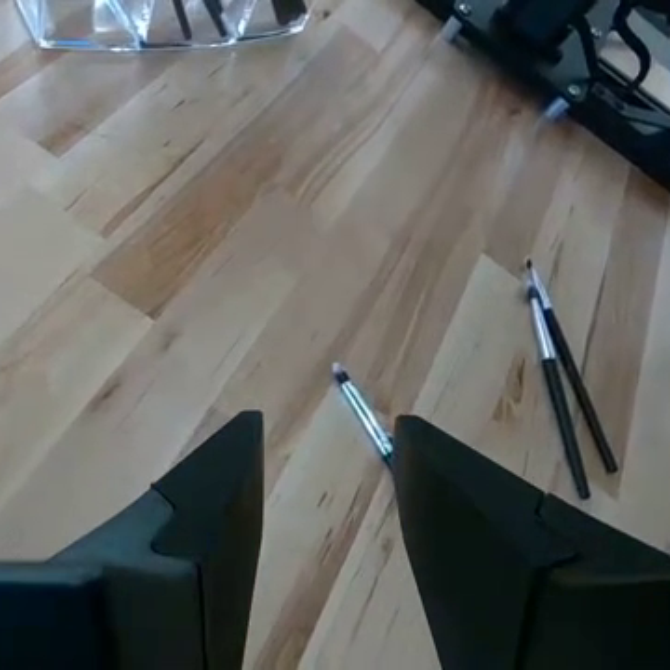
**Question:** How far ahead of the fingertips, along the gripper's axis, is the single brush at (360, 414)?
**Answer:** 177 mm or so.

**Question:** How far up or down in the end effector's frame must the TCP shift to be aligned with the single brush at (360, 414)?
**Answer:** Move 83 mm down.

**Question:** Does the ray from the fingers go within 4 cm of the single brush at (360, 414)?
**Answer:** Nope

